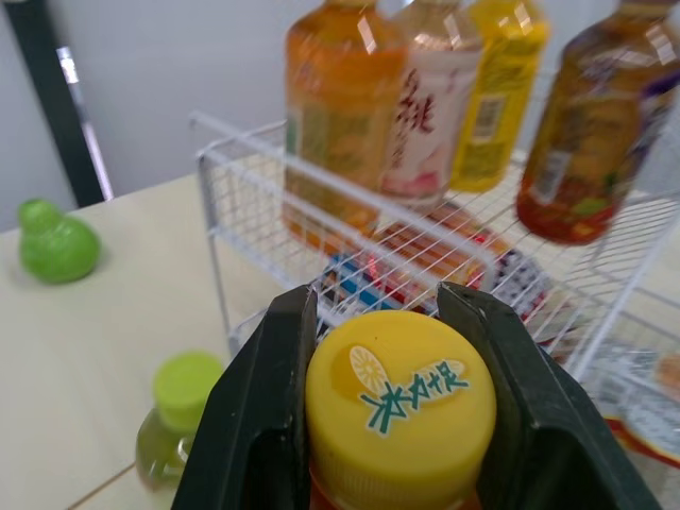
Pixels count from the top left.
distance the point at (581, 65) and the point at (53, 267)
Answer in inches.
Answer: Roughly 19 in
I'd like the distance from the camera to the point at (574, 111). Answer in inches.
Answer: Roughly 9 in
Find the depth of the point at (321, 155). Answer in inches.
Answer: Roughly 8 in
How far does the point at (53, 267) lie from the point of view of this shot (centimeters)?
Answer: Roughly 42 cm
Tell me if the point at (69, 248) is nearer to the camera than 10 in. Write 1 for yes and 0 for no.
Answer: 0
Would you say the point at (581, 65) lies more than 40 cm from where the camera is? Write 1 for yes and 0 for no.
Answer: 0
